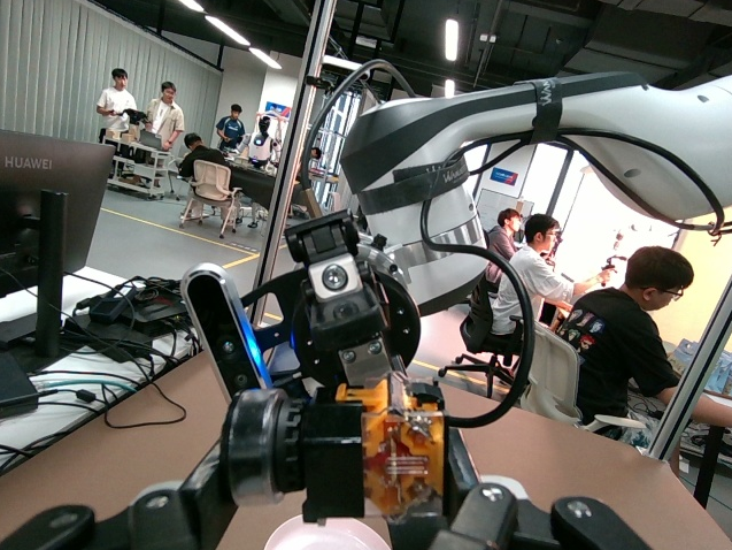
* **range delta pixel (x=20, y=190) minus pixel (x=445, y=471):** 680 mm
* **range delta pixel (x=70, y=458) minus pixel (x=269, y=409):** 526 mm
* **range delta pixel (x=506, y=443) minus pixel (x=114, y=395):** 221 mm
* **sensor-to-pixel (x=706, y=532) distance:** 915 mm
* **dist pixel (x=269, y=409) to pixel (x=114, y=395):** 852 mm
